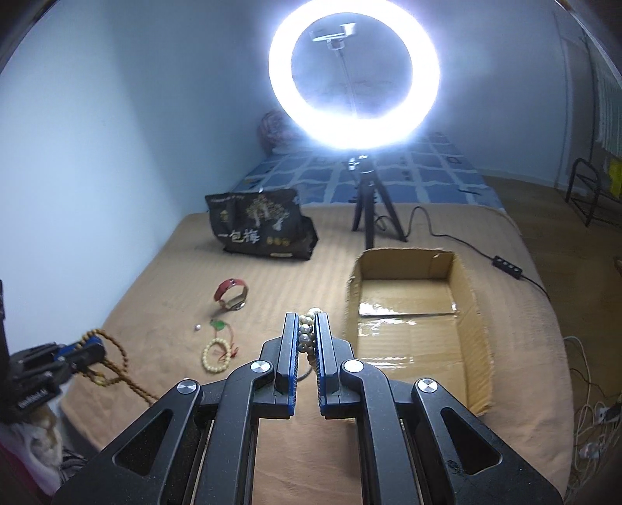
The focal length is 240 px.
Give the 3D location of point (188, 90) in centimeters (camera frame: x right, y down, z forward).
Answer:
(-43.6, -62.0, 63.9)

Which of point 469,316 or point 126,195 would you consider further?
point 126,195

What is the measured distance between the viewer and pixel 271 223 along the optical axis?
0.470m

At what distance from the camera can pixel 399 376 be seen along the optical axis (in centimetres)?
26.5

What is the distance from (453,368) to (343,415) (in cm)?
27.5

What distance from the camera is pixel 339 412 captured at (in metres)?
0.067

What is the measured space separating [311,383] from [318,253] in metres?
0.275

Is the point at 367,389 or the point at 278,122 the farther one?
the point at 278,122

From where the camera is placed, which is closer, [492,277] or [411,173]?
[492,277]

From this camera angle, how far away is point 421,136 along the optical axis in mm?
1105

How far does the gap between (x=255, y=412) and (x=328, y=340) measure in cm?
4.2

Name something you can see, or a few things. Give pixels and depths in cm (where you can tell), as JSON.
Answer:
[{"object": "open cardboard box", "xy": [467, 311], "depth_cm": 27.6}, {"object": "blue patterned sheet", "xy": [408, 175], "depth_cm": 74.1}, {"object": "beads", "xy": [111, 365]}, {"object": "pearl bead strand", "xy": [305, 334]}, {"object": "tripod", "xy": [369, 209], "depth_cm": 40.2}, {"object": "red watch", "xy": [231, 299], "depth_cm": 43.2}]

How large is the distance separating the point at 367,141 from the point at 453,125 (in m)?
1.406

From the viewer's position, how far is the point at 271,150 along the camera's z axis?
1.178m

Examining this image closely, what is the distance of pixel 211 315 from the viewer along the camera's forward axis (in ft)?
1.374

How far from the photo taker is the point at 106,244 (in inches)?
18.38

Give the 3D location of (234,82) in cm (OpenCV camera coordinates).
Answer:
(-34.3, -83.7, 87.1)

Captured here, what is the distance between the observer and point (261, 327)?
380 mm
